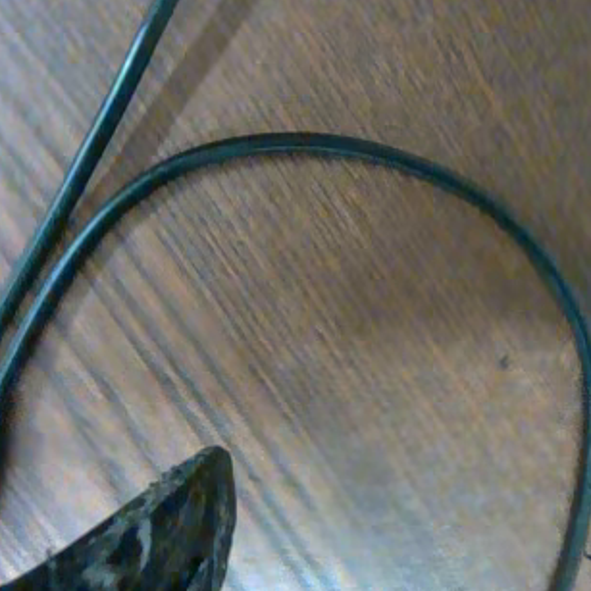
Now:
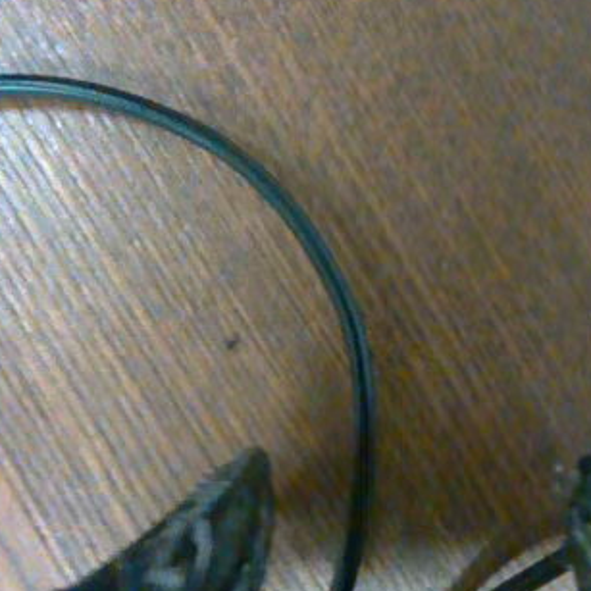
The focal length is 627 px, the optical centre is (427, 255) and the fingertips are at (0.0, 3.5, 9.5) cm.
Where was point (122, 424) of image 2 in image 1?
[418, 431]
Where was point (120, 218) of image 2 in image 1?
[411, 260]
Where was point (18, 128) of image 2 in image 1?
[320, 178]
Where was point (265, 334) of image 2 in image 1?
[531, 355]
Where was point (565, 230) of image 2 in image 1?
out of view
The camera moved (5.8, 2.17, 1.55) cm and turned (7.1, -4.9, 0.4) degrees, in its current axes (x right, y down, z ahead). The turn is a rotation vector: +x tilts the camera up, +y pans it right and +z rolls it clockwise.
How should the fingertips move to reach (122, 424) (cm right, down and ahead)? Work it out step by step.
In image 1: (418, 431)
Lens distortion: small
Corrected for the turn = (418, 431) rotated by (-7.1, 4.9, -0.4) degrees = (474, 519)
Shift in x = 474 - 122 = 352 px
Pixels from centre = 474 - 427 = 47 px
Depth = (focal length · move right - pixels from centre · move ahead) / shift = (627 · 5.8 - 47 · 1.55) / 352 = (3636.6 - 72.85) / 352 = 3563.75 / 352 = 10.1 cm
Right of the camera = (x - centre x) · depth / focal length = (122 - 427) · 10.1 / 627 = -4.9 cm
Down from the camera = (y - centre y) · depth / focal length = (424 - 255) · 10.1 / 627 = 2.7 cm
Offset = (right, down, depth) - fingertips = (-4.9, 2.7, 10.1) - (0.0, 3.5, 9.5) = (-4.9, -0.8, 0.6) cm
If I closed now, would that point be between the fingertips? maybe
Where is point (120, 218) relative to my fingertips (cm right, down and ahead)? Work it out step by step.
In image 1: (411, 260)
Lens distortion: small
Corrected for the turn = (411, 260) rotated by (-7.1, 4.9, -0.4) degrees = (465, 338)
Shift in x = 465 - 120 = 345 px
Pixels from centre = 465 - 427 = 38 px
Depth = (focal length · move right - pixels from centre · move ahead) / shift = (627 · 5.8 - 38 · 1.55) / 345 = (3636.6 - 58.9) / 345 = 3577.7 / 345 = 10.4 cm
Right of the camera = (x - centre x) · depth / focal length = (120 - 427) · 10.4 / 627 = -5.1 cm
Down from the camera = (y - centre y) · depth / focal length = (218 - 255) · 10.4 / 627 = -0.6 cm
Offset = (right, down, depth) - fingertips = (-5.1, -0.6, 10.4) - (0.0, 3.5, 9.5) = (-5.1, -4.1, 0.9) cm
If I closed now, would that point be between the fingertips? no
